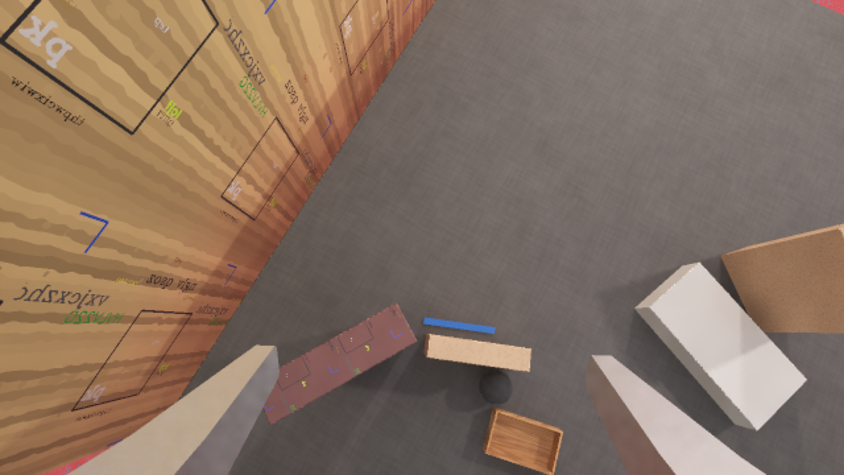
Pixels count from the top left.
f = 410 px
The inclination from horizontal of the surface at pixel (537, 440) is 0 degrees.
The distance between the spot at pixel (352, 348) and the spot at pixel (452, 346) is 8 in.
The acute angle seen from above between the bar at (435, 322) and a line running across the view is 8 degrees.
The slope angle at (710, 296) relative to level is 0 degrees.
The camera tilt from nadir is 13 degrees.
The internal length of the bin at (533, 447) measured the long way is 3 in.
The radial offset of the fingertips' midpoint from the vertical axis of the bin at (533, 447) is 8 in.
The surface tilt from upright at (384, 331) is 90 degrees.
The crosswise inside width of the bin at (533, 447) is 2 in.
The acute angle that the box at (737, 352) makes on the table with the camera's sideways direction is 52 degrees.
